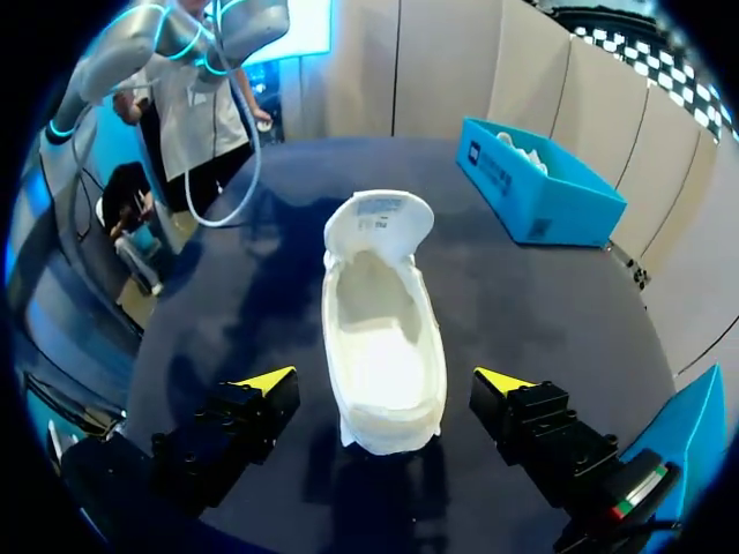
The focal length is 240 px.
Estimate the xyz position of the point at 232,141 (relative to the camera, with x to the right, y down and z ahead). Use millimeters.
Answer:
(-630, -585, 725)

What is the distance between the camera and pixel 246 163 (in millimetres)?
615

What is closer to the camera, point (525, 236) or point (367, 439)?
point (367, 439)

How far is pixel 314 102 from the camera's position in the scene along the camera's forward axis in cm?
142.9

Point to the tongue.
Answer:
(378, 221)

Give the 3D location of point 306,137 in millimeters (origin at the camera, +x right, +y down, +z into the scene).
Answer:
(-661, -1213, 1684)

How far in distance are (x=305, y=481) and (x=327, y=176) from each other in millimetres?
574

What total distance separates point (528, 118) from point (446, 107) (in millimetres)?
685

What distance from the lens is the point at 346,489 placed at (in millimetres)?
165

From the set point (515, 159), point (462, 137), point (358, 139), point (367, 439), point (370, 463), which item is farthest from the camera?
point (358, 139)

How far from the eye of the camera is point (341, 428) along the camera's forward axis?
0.20m

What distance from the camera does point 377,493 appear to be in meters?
0.16

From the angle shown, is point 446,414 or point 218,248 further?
point 218,248

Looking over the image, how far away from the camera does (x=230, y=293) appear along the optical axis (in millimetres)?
299

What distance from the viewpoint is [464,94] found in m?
1.24

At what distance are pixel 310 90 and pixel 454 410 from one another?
2.06 metres

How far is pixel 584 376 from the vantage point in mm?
231

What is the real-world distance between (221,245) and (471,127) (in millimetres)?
612
